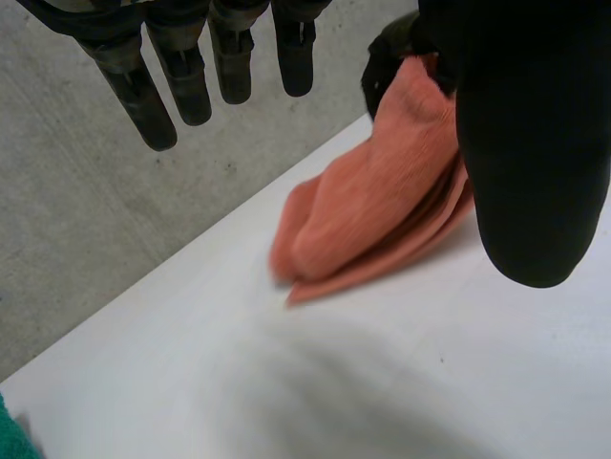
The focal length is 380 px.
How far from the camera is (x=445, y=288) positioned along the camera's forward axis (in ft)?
0.889

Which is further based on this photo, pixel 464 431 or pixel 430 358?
pixel 430 358

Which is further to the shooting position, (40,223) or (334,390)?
(40,223)

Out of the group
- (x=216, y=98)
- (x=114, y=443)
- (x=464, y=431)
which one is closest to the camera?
(x=464, y=431)

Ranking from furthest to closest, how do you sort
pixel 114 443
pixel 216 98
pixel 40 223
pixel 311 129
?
pixel 311 129 > pixel 216 98 > pixel 40 223 > pixel 114 443

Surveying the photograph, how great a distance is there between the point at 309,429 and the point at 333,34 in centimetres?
87.4

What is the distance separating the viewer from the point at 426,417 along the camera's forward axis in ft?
0.648

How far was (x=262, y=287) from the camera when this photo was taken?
15.79 inches

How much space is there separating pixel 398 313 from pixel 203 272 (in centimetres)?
32.9

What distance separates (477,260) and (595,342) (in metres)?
0.099

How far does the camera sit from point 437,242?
31.6cm

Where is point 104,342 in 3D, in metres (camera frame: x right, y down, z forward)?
(-0.260, 0.142, 0.478)

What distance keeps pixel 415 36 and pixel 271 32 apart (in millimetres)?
556

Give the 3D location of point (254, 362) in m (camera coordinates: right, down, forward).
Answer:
(-0.042, 0.104, 0.299)

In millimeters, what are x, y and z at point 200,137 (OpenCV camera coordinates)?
(-200, -179, 701)

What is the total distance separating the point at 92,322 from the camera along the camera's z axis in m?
0.574

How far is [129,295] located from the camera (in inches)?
23.67

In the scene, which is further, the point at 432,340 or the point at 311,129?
the point at 311,129

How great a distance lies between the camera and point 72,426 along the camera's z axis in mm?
343

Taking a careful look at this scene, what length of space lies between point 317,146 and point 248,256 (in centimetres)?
45.0

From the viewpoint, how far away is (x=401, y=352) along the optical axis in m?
0.241

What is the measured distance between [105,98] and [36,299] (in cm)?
33.4

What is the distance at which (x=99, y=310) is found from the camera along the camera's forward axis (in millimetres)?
614
